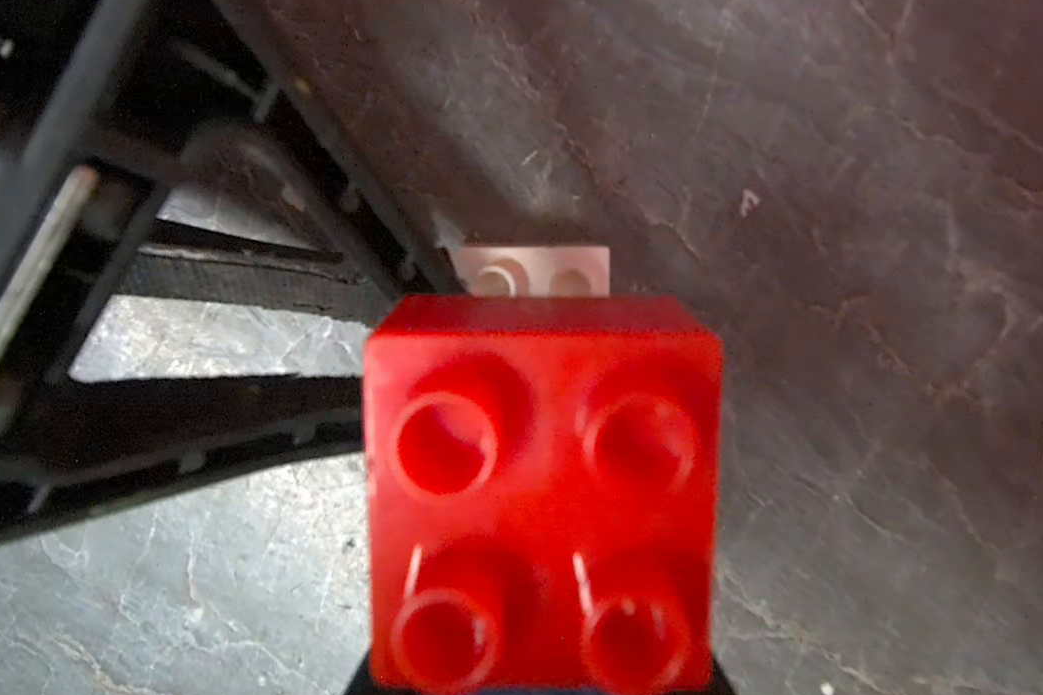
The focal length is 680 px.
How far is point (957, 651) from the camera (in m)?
0.166
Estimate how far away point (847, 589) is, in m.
0.164
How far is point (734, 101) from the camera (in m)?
0.155
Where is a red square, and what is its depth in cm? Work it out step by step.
Pixel: (543, 411)
Opposite edges: (369, 495), (715, 498)
Apparent span = sqrt((715 - 369)^2 + (498 - 495)^2) = 346 px
Physical span: about 3.1 cm
Depth = focal length * physical span / apparent span = 680 * 3.1 / 346 = 6.1 cm
